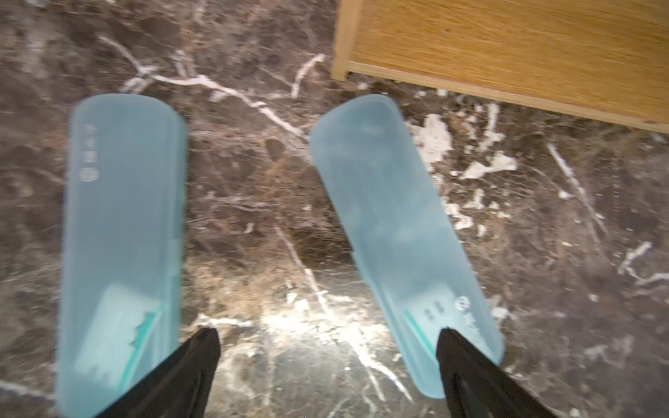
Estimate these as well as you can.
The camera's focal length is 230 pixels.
the teal case at pixel (129, 135) in-plane TCP correction (cm; positive means left and up): 14, 6
fingertip plane to the teal case at pixel (129, 135) (cm): 11
